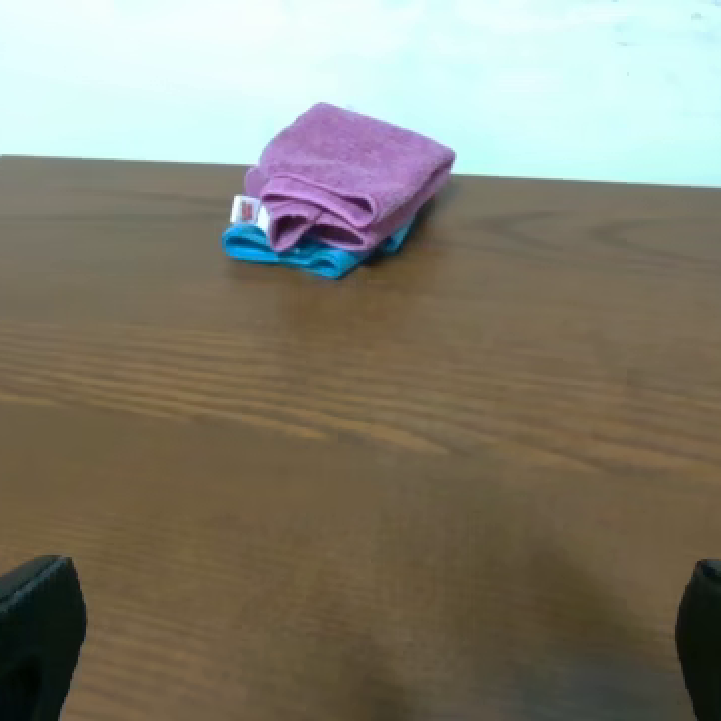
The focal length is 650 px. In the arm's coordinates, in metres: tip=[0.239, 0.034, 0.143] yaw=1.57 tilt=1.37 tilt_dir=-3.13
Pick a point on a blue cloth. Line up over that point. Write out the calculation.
Blue cloth: at (319, 259)
Where the gripper would land: below the image
Offset right in the image ≈ -0.045 m
Offset up in the image ≈ 0.356 m
Image right, in the arm's axes = (cos(yaw), sin(yaw)) = (cos(1.57), sin(1.57)) = (0.001, 1.000)
Image up, in the arm's axes = (-sin(yaw), cos(yaw)) = (-1.000, 0.001)
Move = offset right · image right + offset up · image up = -0.045 · (0.001, 1.000) + 0.356 · (-1.000, 0.001) = (-0.356, -0.045) m
Target = tip + move = (0.239, 0.034) + (-0.356, -0.045) = (-0.117, -0.011) m
Length of the move = √((-0.356)² + (-0.045)²) = 0.359 m
Lined up to begin with (within 0.02 m)? 0.359 ≥ 0.02, so no
